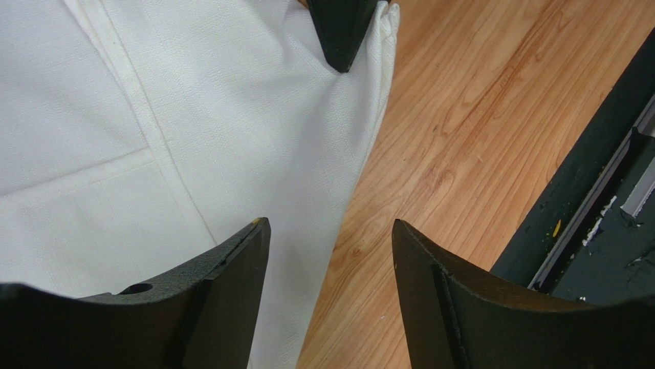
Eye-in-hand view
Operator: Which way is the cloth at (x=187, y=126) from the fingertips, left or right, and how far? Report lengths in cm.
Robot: left: 8.5 cm
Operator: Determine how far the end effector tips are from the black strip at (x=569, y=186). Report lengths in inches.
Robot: ~7.0 in
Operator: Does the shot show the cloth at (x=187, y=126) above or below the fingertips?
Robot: above
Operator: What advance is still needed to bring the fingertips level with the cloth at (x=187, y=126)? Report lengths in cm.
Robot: ~7.1 cm
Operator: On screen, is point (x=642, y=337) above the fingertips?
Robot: no
